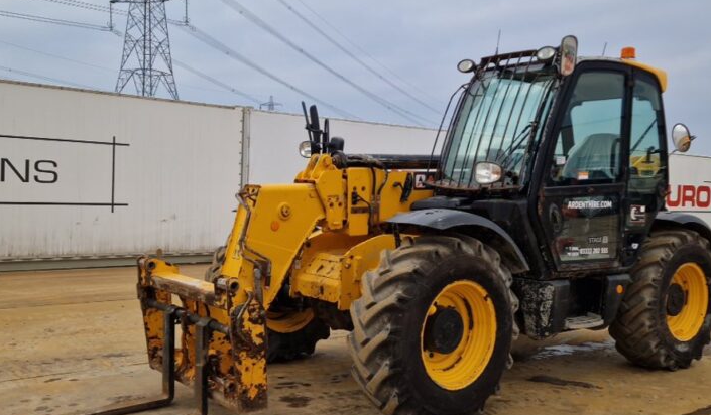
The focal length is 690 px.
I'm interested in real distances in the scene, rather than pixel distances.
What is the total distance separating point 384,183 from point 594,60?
1.89 m

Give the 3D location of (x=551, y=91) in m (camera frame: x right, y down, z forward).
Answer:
(1.47, -0.87, 5.14)

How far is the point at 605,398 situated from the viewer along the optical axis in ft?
16.6

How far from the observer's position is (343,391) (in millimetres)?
5067

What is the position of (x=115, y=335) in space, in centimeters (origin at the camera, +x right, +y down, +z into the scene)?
(-242, 129, 690)

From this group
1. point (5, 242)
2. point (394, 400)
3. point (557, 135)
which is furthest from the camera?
point (5, 242)

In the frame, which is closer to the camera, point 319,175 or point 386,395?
point 386,395

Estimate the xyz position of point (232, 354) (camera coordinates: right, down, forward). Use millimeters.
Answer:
(-711, 848, 3970)

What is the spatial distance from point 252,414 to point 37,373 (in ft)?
6.88

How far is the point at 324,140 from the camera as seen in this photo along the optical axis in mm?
5534

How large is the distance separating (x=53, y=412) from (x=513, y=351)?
397 centimetres

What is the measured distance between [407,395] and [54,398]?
2.56 meters

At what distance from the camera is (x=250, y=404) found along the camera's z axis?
12.6 feet

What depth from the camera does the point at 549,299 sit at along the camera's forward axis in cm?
497

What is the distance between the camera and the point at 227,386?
400cm

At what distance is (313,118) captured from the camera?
5.43 metres

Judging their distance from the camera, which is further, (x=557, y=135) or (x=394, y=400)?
(x=557, y=135)

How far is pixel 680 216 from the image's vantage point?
244 inches

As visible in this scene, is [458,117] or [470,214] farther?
[458,117]

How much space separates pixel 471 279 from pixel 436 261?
0.30 m

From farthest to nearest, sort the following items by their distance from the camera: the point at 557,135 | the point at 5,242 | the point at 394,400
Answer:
the point at 5,242 > the point at 557,135 > the point at 394,400

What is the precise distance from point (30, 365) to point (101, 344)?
863 mm

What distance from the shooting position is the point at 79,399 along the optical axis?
4.81m
